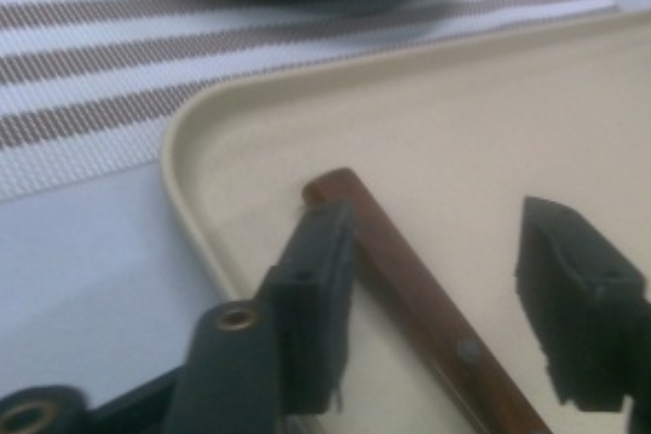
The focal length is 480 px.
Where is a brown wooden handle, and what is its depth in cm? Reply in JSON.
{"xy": [492, 401], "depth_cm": 11.7}
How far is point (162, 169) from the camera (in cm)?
11.8
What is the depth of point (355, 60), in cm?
17.3
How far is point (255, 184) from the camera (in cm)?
14.0
